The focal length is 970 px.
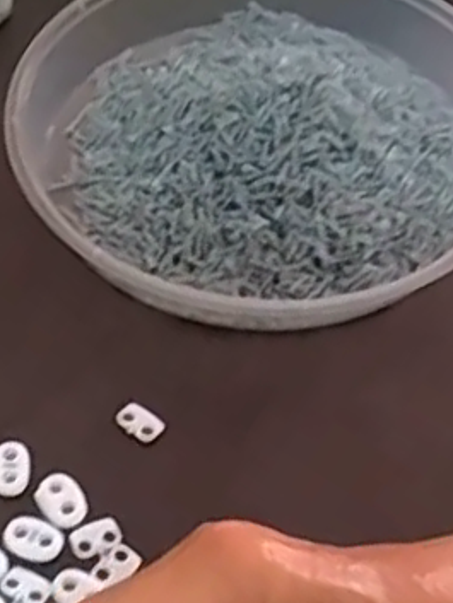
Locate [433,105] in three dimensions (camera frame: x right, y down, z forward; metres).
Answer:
(0.101, -0.097, 0.510)

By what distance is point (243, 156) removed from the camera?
447mm

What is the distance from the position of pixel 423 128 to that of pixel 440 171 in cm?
2.7

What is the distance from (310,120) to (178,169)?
0.063 meters

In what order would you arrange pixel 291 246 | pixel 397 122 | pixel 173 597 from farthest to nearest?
pixel 397 122 → pixel 291 246 → pixel 173 597

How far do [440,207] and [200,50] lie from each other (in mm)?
156

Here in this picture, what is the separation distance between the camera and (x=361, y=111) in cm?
47.4

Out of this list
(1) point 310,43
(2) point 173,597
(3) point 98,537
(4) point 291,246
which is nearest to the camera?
(2) point 173,597

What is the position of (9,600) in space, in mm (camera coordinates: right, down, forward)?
(-79, 109, 342)

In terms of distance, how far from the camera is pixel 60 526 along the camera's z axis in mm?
361

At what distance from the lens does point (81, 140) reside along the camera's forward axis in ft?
1.598

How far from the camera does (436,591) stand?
258mm

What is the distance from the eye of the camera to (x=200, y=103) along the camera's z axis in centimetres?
46.9

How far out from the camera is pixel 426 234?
17.97 inches

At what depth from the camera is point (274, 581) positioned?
242 millimetres

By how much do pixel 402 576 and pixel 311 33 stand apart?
0.357m

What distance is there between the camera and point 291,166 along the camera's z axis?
1.456 feet

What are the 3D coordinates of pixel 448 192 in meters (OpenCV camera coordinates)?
(0.102, -0.050, 0.474)

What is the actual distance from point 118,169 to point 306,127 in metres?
0.090

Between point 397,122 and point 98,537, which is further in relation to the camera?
point 397,122

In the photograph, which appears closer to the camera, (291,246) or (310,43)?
(291,246)

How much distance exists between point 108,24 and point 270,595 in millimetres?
406
